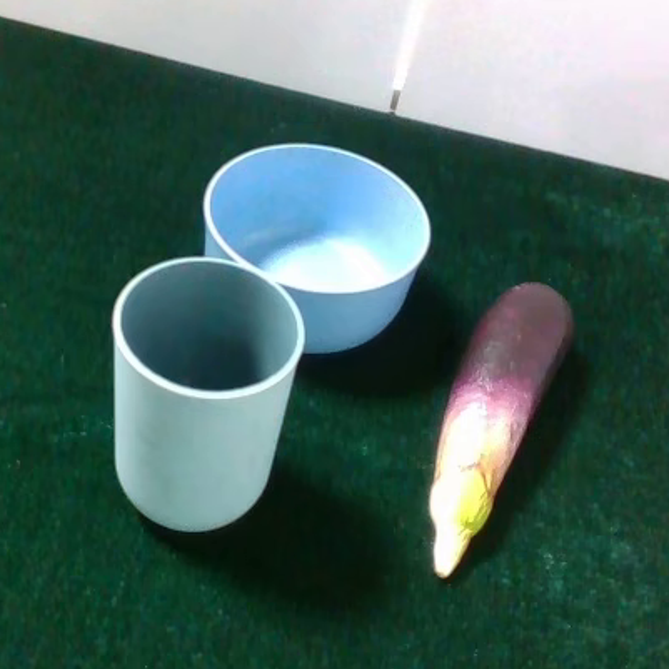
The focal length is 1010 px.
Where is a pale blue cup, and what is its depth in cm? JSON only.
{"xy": [312, 216], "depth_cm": 56.5}
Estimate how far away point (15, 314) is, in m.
0.506
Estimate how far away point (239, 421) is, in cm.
36.9
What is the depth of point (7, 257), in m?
0.534
